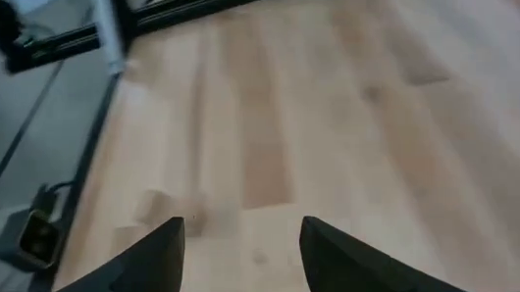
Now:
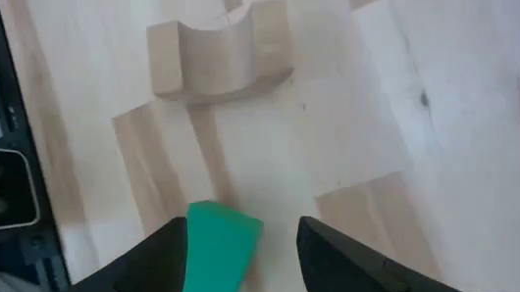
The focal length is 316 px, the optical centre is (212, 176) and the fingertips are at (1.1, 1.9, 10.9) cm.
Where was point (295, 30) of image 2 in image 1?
[214, 211]
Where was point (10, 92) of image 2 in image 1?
[74, 199]
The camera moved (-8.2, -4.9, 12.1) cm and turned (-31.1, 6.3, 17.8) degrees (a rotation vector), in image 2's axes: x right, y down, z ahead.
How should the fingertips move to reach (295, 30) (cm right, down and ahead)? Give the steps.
Match in image 1: (214, 211)
Lens distortion: small
Corrected for the turn = (214, 211) rotated by (31.1, -6.3, -17.8) degrees = (160, 36)
Disparity in x = 160 - 295 = -135 px
Pixels from centre = 160 - 212 = -52 px
Depth = (focal length × move right - pixels from centre × move ahead) / disparity = (316 × (-8.2) - (-52) × 12.1) / (-135) = (-2591.2 - (-629.2)) / (-135) = -1962 / (-135) = 14.5 cm
Right of the camera = (x - centre x) × depth / focal length = (295 - 212) × 14.5 / 316 = 3.8 cm
Down from the camera = (y - centre y) × depth / focal length = (30 - 176) × 14.5 / 316 = -6.7 cm
Offset = (right, down, depth) - fingertips = (3.8, -6.7, 14.5) - (1.1, 1.9, 10.9) = (2.7, -8.6, 3.6) cm
Would closing now pinch that exact spot? no
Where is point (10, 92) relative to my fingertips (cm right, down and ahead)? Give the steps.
Match in image 1: (74, 199)
Lens distortion: small, but the point shifts too little to triangulate reliably
Depth ≈ 18.4 cm
Right of the camera = (x - centre x) × depth / focal length = (10 - 212) × 18.4 / 316 = -11.8 cm
Down from the camera = (y - centre y) × depth / focal length = (92 - 176) × 18.4 / 316 = -4.9 cm
Offset = (right, down, depth) - fingertips = (-11.8, -4.9, 18.4) - (1.1, 1.9, 10.9) = (-12.9, -6.8, 7.5) cm
Would closing now pinch that exact spot? no
